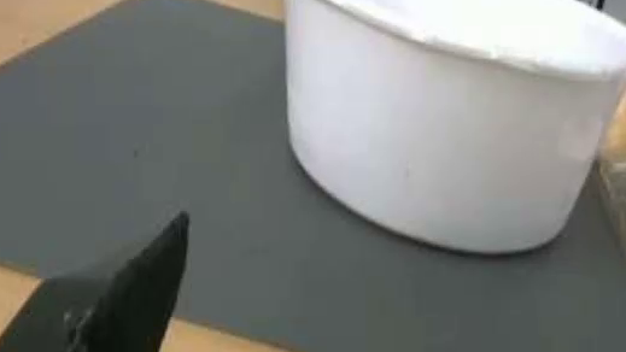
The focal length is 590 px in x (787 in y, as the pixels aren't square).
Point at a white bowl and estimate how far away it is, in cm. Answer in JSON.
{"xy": [445, 88], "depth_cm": 27.9}
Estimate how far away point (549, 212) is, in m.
0.334
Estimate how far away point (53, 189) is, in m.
0.298
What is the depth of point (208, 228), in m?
0.304
